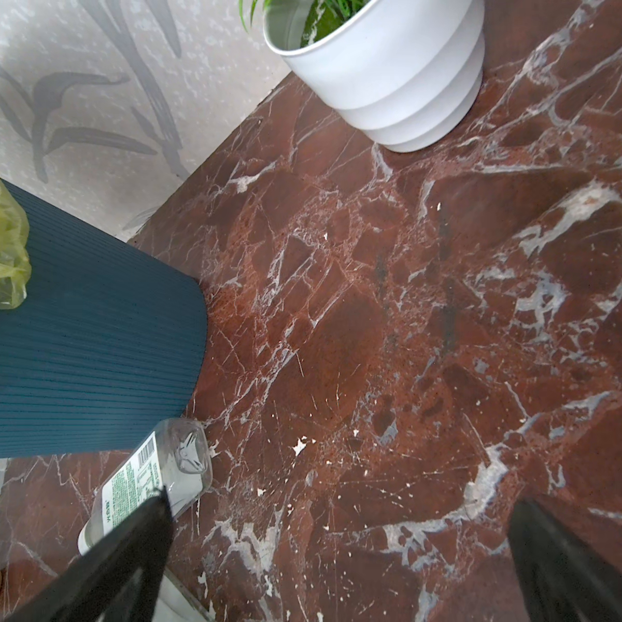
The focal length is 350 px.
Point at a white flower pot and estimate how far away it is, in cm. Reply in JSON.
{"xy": [395, 70], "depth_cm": 19.8}
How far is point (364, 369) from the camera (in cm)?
25.1
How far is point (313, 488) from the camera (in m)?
0.25
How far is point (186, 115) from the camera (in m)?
0.47
